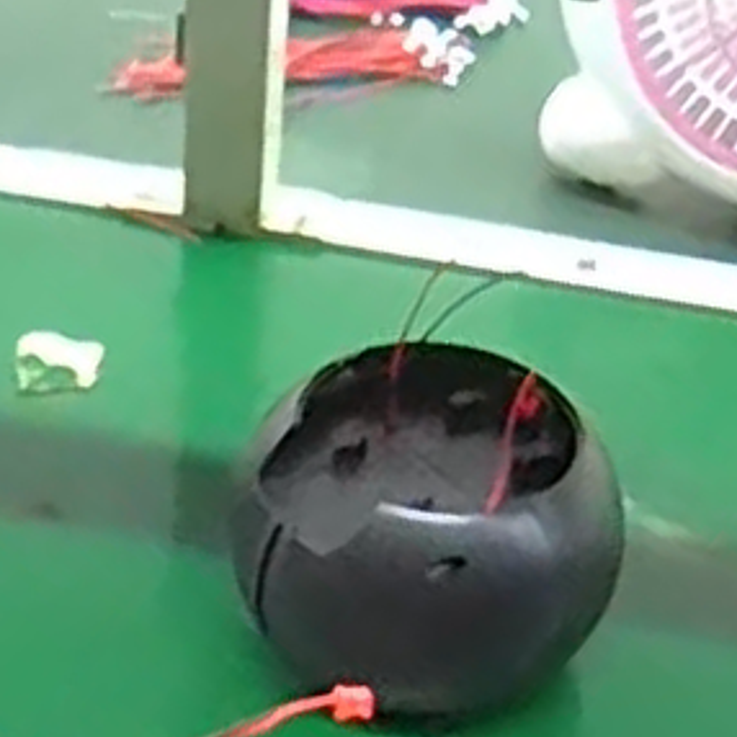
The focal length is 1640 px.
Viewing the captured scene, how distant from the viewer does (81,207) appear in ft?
2.661

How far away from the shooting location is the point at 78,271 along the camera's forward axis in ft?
2.686

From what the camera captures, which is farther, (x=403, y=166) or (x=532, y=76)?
(x=532, y=76)

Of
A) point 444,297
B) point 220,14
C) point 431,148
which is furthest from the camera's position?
point 431,148

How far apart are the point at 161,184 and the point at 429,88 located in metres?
0.222

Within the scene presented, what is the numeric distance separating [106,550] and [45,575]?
0.025 metres

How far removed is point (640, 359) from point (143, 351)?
27.0 centimetres

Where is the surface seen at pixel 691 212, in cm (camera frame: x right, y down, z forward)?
(17.7, -8.5, 89.2)

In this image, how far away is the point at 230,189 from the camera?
806 mm

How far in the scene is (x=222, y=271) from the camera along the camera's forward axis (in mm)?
821

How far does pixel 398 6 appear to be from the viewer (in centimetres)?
104.0

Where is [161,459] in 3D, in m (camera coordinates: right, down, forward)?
(-0.080, 0.035, 0.633)

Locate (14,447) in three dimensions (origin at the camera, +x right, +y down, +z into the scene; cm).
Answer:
(-13.4, 3.0, 62.7)

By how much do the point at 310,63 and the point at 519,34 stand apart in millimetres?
151

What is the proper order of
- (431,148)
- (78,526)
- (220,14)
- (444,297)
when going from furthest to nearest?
(431,148)
(444,297)
(220,14)
(78,526)

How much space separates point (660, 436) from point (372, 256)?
0.210 meters

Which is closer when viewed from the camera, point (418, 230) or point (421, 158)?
point (418, 230)

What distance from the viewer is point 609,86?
2.787 ft

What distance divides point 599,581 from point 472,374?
85mm

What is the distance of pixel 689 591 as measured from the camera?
954 millimetres

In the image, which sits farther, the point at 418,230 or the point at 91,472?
the point at 418,230

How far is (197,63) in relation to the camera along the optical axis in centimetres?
78.1

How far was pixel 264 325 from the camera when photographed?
2.707ft
